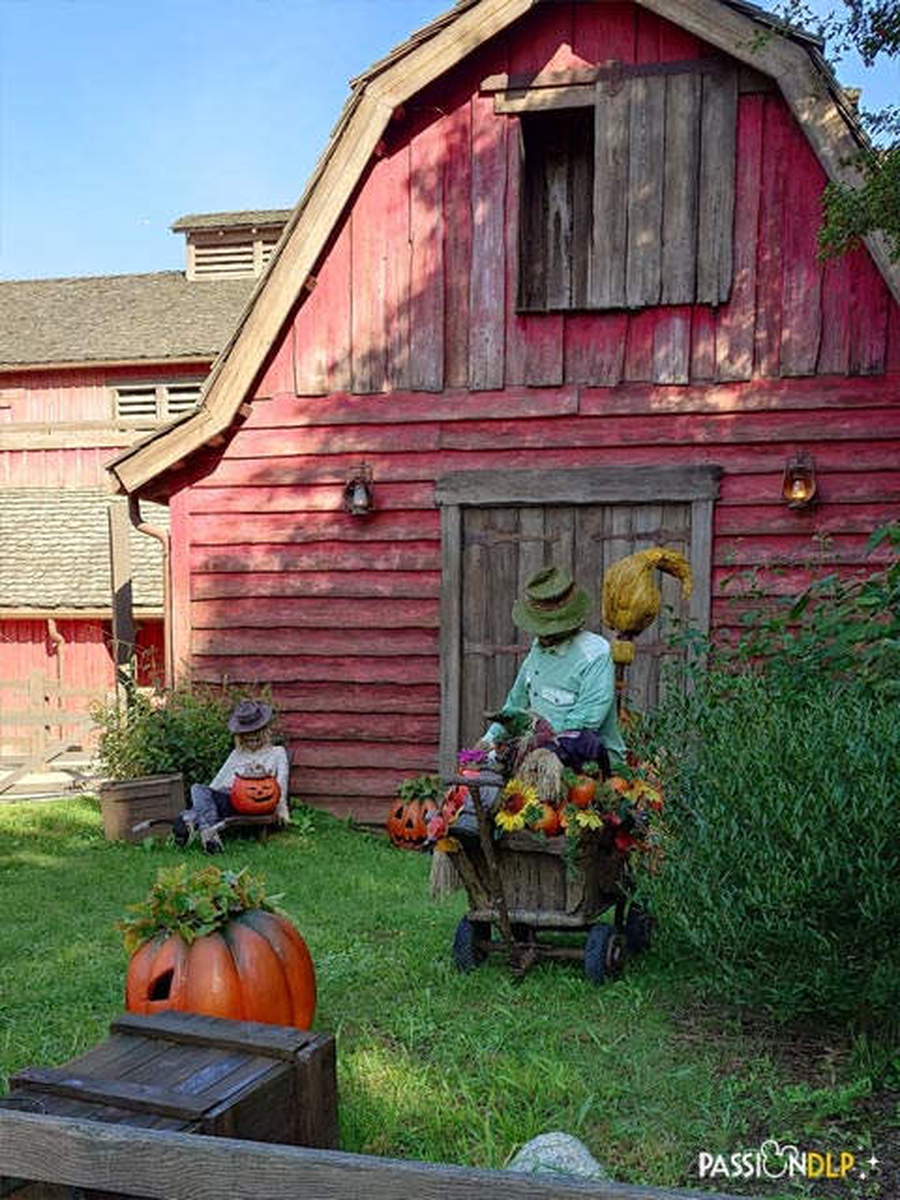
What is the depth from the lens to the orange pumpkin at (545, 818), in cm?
451.6
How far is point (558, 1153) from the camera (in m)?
2.871
